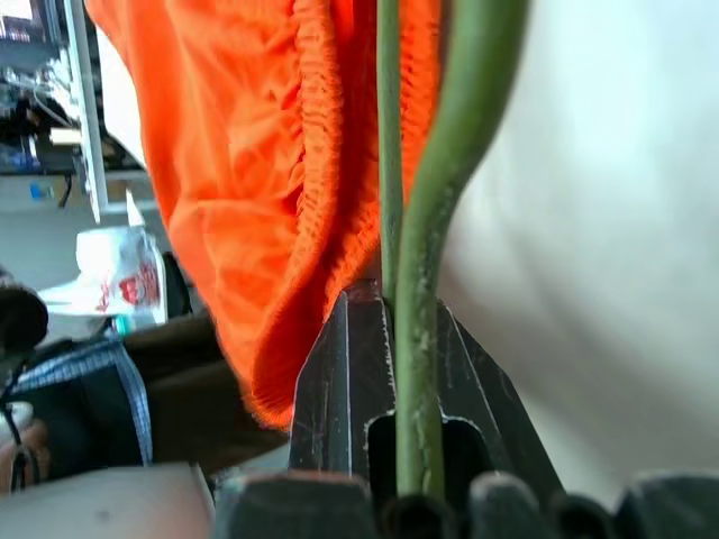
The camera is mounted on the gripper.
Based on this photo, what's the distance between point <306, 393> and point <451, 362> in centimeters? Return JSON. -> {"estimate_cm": 2.2}
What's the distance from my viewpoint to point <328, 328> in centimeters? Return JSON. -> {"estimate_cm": 7.4}
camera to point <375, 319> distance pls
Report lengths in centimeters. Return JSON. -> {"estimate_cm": 7.1}
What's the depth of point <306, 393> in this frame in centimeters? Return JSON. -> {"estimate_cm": 6.6}
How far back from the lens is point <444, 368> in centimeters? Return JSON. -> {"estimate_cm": 6.5}
